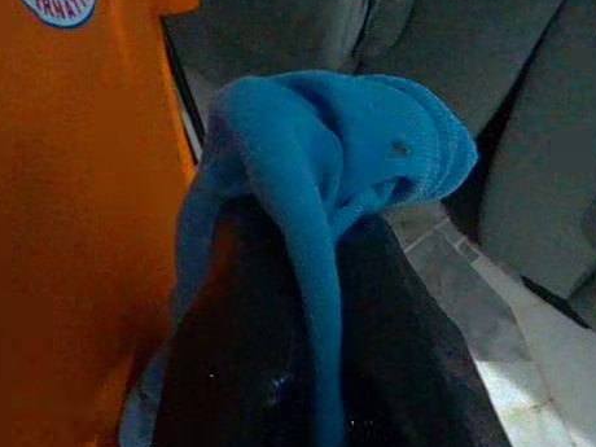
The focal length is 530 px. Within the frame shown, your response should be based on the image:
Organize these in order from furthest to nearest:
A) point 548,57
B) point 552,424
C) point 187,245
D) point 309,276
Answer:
point 552,424 > point 548,57 > point 187,245 > point 309,276

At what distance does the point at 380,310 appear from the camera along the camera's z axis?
64 millimetres

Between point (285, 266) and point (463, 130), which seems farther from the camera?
point (463, 130)

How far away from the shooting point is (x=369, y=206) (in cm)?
8.1

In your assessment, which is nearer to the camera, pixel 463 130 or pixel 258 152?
pixel 258 152

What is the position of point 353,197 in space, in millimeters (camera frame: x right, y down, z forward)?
(8, -4, 79)

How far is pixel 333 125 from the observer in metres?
0.079

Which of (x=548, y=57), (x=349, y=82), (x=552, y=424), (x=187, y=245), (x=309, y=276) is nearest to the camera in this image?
(x=309, y=276)

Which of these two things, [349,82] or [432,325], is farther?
[349,82]

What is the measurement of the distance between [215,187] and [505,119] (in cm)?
68.9

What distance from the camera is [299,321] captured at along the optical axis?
0.062 m

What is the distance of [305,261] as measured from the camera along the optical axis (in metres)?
0.064

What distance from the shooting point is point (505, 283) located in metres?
0.917

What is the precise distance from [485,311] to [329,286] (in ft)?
2.913

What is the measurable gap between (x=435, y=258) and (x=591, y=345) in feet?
0.890

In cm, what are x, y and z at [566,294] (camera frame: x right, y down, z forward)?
(41.0, 10.8, 83.6)

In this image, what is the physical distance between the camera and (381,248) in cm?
7.5

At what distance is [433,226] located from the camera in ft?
3.157

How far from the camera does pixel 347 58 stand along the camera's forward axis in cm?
71.5

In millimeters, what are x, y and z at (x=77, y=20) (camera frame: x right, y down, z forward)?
(-76, -70, 173)

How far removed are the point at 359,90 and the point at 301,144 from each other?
0.057ft
